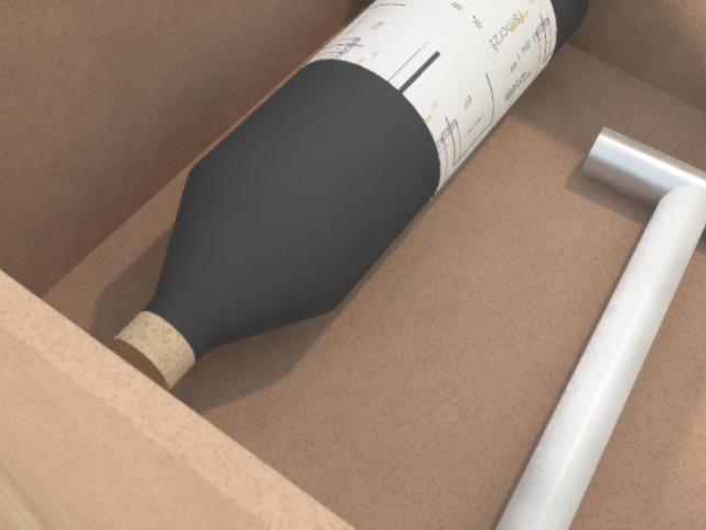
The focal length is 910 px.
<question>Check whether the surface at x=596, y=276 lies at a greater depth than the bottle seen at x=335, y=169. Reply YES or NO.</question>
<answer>YES</answer>
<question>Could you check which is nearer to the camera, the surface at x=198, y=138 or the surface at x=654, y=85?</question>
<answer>the surface at x=198, y=138</answer>
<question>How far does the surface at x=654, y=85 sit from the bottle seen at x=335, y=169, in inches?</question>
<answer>10.1 inches</answer>
